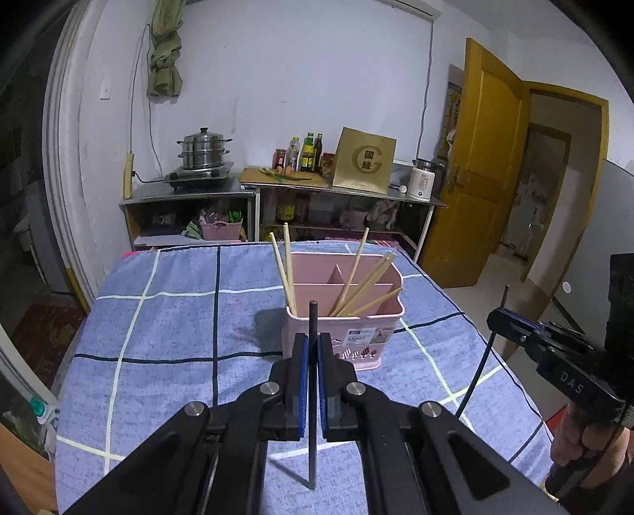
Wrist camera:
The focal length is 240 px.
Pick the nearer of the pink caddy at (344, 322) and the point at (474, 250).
pink caddy at (344, 322)

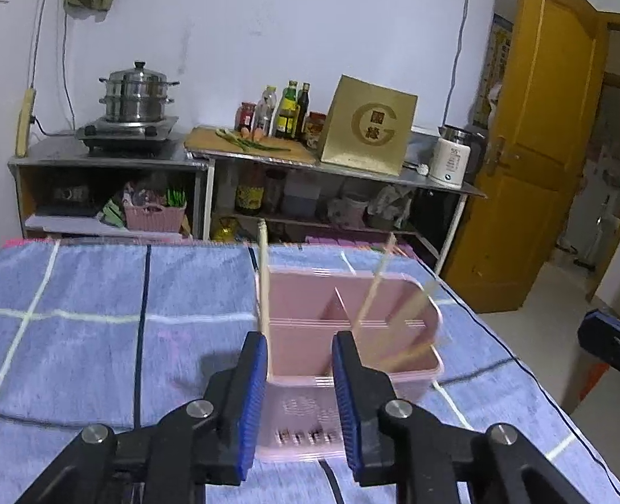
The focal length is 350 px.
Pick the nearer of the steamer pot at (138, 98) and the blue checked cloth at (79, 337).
blue checked cloth

